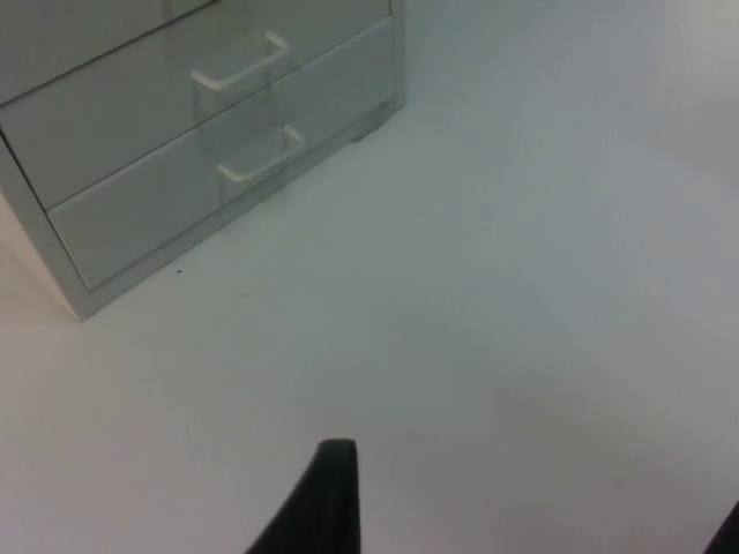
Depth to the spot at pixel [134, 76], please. ~0.434 meters.
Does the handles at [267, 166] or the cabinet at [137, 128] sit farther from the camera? The handles.
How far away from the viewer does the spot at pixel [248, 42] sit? ~0.487 meters.
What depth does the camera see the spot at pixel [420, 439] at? ~0.437 meters.
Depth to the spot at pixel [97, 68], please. ~0.413 meters.
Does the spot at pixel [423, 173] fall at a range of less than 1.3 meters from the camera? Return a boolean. True
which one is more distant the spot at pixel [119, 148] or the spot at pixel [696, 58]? The spot at pixel [696, 58].
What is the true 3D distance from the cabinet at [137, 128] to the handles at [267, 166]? ~0.117 meters.
